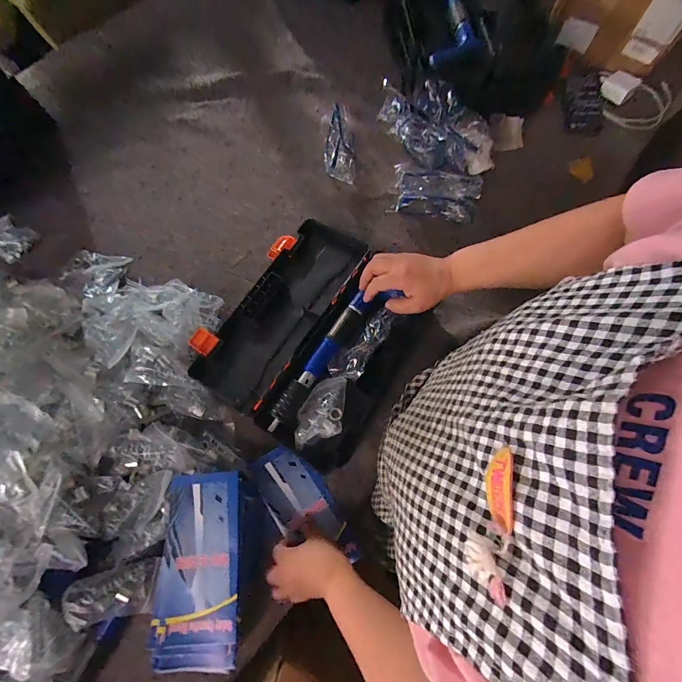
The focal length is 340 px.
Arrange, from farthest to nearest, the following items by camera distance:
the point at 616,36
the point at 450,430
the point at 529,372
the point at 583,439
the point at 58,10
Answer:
1. the point at 58,10
2. the point at 616,36
3. the point at 450,430
4. the point at 529,372
5. the point at 583,439

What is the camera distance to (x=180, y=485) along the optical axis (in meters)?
0.501

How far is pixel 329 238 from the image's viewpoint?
601 mm

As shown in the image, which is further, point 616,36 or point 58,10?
point 58,10

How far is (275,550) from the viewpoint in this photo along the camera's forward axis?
50.3 centimetres

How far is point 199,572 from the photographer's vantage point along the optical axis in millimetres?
470

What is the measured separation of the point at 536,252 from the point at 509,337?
0.226 m

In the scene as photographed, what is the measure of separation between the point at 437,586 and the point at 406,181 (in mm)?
675

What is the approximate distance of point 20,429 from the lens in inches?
18.02

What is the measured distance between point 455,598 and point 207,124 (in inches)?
38.15

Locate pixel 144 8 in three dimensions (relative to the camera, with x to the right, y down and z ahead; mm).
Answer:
(-581, -986, 1003)

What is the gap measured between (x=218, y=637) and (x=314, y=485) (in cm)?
22.1

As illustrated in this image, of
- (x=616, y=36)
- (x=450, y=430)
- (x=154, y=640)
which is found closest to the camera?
(x=450, y=430)

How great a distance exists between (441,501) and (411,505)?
3.3 cm

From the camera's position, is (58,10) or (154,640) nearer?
(154,640)

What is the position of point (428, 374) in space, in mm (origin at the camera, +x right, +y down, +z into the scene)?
(99, 39, 384)

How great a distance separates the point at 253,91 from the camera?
80.9 centimetres

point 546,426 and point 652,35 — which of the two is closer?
point 546,426

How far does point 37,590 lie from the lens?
0.436m

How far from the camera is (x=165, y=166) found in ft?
2.466

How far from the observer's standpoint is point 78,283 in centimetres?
65.8

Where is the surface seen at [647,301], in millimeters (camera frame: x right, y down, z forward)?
(172, -22, 190)

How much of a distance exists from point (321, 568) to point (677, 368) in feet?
1.479
